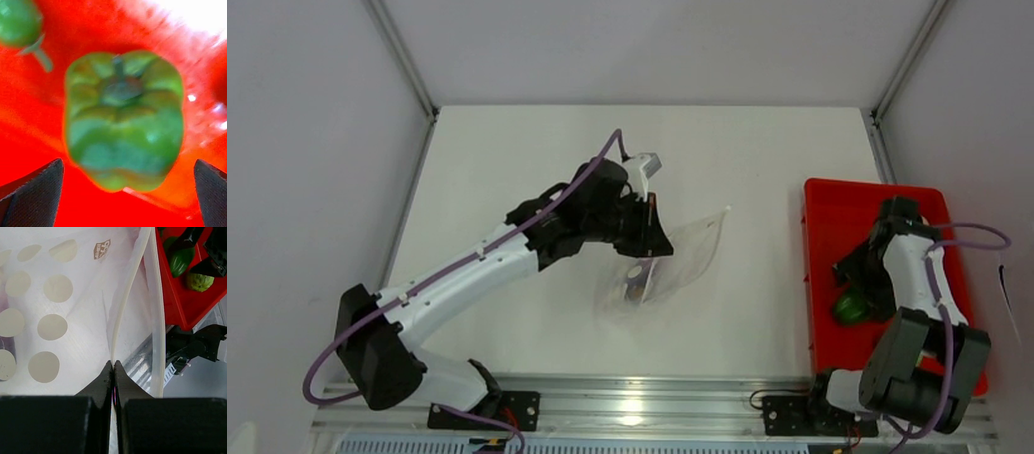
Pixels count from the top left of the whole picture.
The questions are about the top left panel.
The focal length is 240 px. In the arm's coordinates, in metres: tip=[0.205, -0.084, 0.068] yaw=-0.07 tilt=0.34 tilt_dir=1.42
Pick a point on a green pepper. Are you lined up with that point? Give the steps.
Green pepper: pixel (123, 116)
Going straight down, the gripper lands at: (126, 172)
Offset right in the picture ~ -0.002 m
Offset up in the picture ~ 0.041 m
Picture right, in the arm's axes = (cos(yaw), sin(yaw)) = (cos(-0.07), sin(-0.07)) = (0.998, -0.070)
Picture up, in the arm's axes = (-sin(yaw), cos(yaw)) = (0.070, 0.998)
Move = offset right * picture right + offset up * picture up = -0.002 * (0.998, -0.070) + 0.041 * (0.070, 0.998) = (0.001, 0.041) m
New position = tip + move = (0.205, -0.084) + (0.001, 0.041) = (0.206, -0.043) m
Distance to move = sqrt(0.001**2 + 0.041**2) = 0.041 m
Lined up (within 0.02 m)? 0.041 >= 0.02, so no
